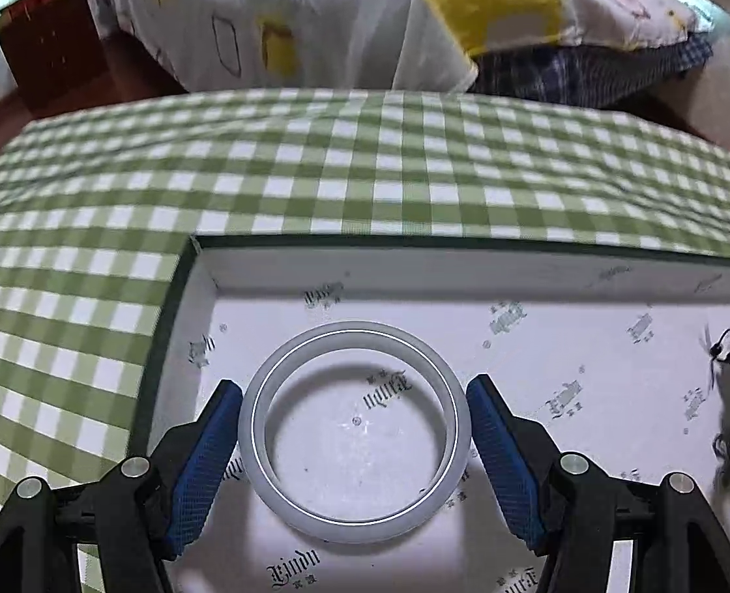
Question: How much more remote from the camera is the spot at [350, 59] than the spot at [569, 395]?
Answer: 20.1 centimetres.

Question: Say the depth of the spot at [570, 99].
Answer: 43.6 centimetres.

Question: Looking at this photo, would you say the spot at [172, 441] is nearer to the camera than the spot at [397, 209]? Return a boolean.
Answer: True

Question: Could you tell me how far apart the spot at [420, 9] and the spot at [172, 441] really are?
Answer: 33.0 centimetres.

Question: The spot at [420, 9] is how far from the camera?
Answer: 25.8 centimetres.

Question: How far away from the viewer does the spot at [356, 481] sit?
Answer: 12.8 centimetres.

